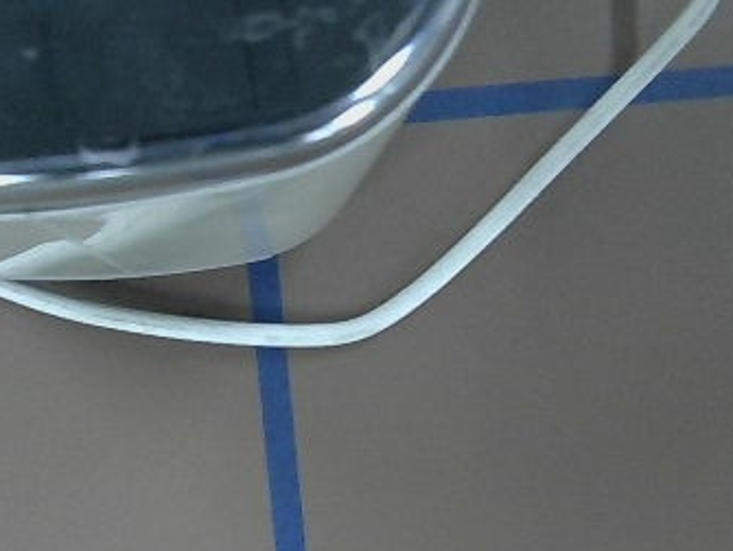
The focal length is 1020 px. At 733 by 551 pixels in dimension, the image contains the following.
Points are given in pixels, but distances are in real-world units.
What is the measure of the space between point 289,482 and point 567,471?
9.3 centimetres

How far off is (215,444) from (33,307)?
0.07 m

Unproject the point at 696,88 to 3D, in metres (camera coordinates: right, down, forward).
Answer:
(0.109, -0.061, 0.355)

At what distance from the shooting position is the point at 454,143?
0.34m

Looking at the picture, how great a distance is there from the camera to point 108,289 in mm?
329

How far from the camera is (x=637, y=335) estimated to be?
1.140 ft

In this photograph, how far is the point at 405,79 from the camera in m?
0.19

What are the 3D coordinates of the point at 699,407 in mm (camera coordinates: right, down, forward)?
(111, 45, 348)

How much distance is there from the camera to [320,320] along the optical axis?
337 mm

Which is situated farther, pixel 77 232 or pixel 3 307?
pixel 3 307

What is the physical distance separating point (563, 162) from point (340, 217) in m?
0.07

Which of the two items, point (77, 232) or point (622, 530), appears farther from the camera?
point (622, 530)

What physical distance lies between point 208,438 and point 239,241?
0.08 meters

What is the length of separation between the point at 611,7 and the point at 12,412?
0.24 meters

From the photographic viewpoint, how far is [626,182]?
35.0cm

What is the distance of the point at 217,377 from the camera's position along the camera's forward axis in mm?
331

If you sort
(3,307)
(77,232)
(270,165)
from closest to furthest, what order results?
(270,165)
(77,232)
(3,307)

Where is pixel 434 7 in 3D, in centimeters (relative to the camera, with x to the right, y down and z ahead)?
(1.2, -4.7, 18.5)

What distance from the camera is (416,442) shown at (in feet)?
1.11

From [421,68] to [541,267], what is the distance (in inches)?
6.62

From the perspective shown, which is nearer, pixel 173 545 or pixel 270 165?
pixel 270 165

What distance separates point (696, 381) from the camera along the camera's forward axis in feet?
1.14

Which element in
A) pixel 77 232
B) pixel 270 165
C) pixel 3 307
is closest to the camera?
pixel 270 165
